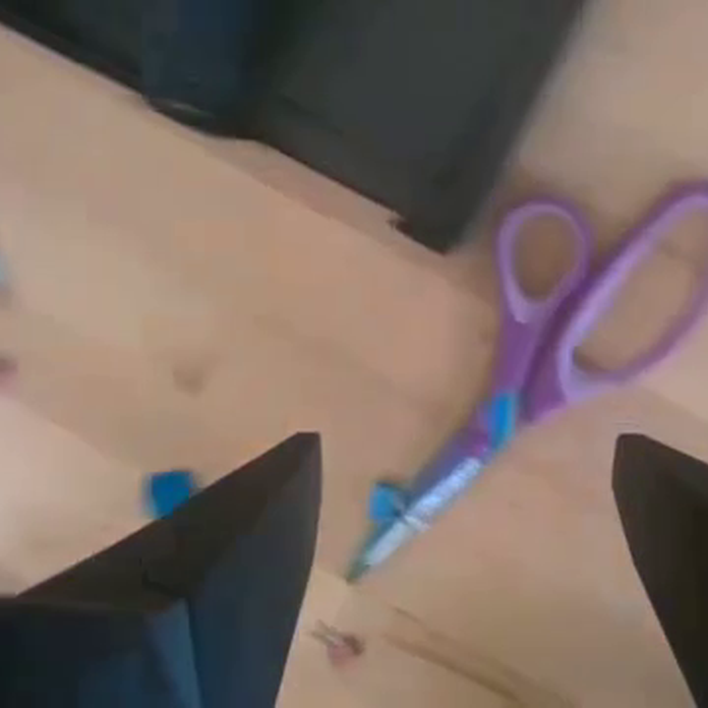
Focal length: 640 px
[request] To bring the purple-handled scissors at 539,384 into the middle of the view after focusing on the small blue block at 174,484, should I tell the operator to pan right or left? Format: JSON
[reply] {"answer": "right"}
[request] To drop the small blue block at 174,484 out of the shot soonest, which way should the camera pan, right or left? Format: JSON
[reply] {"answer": "right"}
